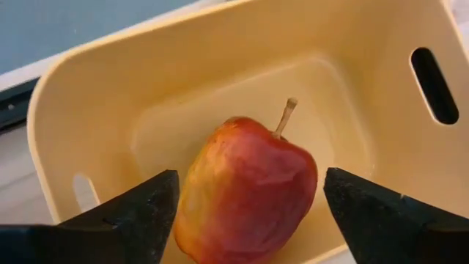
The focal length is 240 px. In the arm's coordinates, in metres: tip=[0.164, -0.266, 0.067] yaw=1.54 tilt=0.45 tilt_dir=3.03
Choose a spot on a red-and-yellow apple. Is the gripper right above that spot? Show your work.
Red-and-yellow apple: pixel (245, 192)
Where the gripper would land: (253, 173)
Gap right in the image ≈ -0.004 m
Gap up in the image ≈ -0.010 m
Image right, in the arm's axes = (cos(yaw), sin(yaw)) = (cos(1.54), sin(1.54)) = (0.031, 1.000)
Image up, in the arm's axes = (-sin(yaw), cos(yaw)) = (-1.000, 0.031)
Move = gap right × image right + gap up × image up = -0.004 × (0.031, 1.000) + (-0.010) × (-1.000, 0.031) = (0.010, -0.004) m
New position = tip + move = (0.164, -0.266) + (0.010, -0.004) = (0.174, -0.270) m
Length of the move = √(0.010² + (-0.004)²) = 0.011 m
Lined up (within 0.02 m)? 0.011 < 0.02, so yes
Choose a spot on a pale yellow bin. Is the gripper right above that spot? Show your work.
Pale yellow bin: pixel (183, 81)
Where the gripper would land: (253, 173)
Gap right in the image ≈ -0.043 m
Gap up in the image ≈ 0.058 m
Image right, in the arm's axes = (cos(yaw), sin(yaw)) = (cos(1.54), sin(1.54)) = (0.031, 1.000)
Image up, in the arm's axes = (-sin(yaw), cos(yaw)) = (-1.000, 0.031)
Move = gap right × image right + gap up × image up = -0.043 × (0.031, 1.000) + 0.058 × (-1.000, 0.031) = (-0.059, -0.041) m
New position = tip + move = (0.164, -0.266) + (-0.059, -0.041) = (0.105, -0.307) m
Length of the move = √((-0.059)² + (-0.041)²) = 0.072 m
Lined up (within 0.02 m)? 0.072 ≥ 0.02, so no
